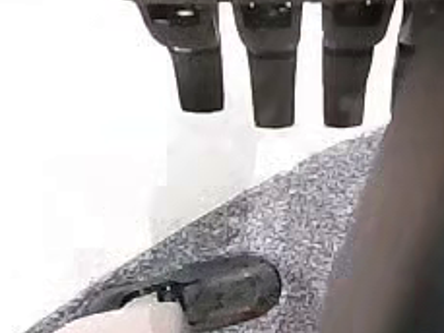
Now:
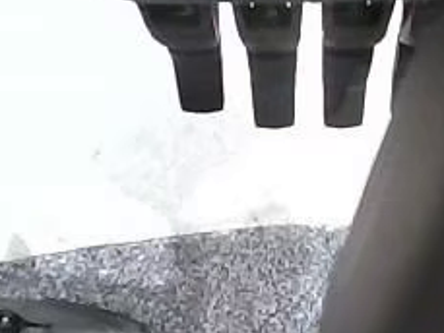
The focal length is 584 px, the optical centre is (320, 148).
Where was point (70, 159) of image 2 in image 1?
[155, 162]
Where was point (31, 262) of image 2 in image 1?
[163, 245]
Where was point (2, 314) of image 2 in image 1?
[164, 285]
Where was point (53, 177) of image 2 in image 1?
[149, 179]
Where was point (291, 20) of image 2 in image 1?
on the gripper
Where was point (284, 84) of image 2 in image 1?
on the gripper
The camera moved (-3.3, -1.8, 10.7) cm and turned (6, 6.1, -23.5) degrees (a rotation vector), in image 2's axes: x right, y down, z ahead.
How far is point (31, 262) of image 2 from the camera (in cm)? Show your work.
Same point in image 1: (163, 245)
Lens distortion: small
Corrected for the turn = (163, 245) rotated by (-6, -6.1, 23.5) degrees = (52, 224)
Shift in y = 224 - 262 = -38 px
Pixels from centre = 224 - 148 = 76 px
Depth = (focal length * move down - pixels from centre * move ahead) / shift = (584 * (-1.8) - 76 * 10.7) / (-38) = (-1051.2 - 813.2) / (-38) = -1864.4 / (-38) = 49.1 cm
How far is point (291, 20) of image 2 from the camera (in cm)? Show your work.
Same point in image 1: it moves with the camera, so can't triangulate
Estimated depth ~ 16.0 cm
